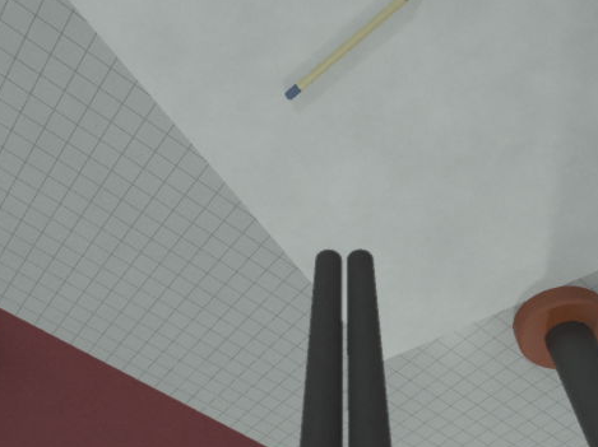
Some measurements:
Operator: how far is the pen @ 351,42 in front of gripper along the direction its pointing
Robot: approx. 27.7 cm
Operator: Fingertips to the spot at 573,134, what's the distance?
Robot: approx. 34.0 cm
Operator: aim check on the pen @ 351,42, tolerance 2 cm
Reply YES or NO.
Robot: YES
